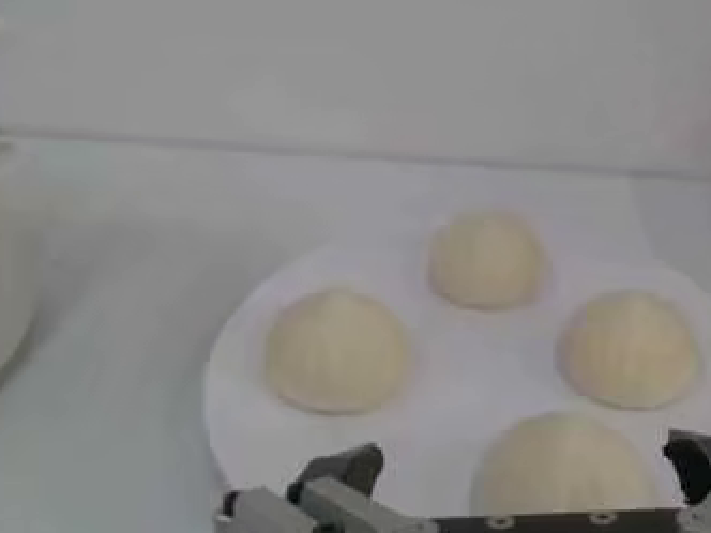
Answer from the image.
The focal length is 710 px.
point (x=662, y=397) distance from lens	37.7 cm
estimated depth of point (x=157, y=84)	70.9 cm
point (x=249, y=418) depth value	38.6 cm
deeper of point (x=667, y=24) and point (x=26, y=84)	Point (x=26, y=84)
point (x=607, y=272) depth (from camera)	49.2 cm
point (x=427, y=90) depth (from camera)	66.0 cm
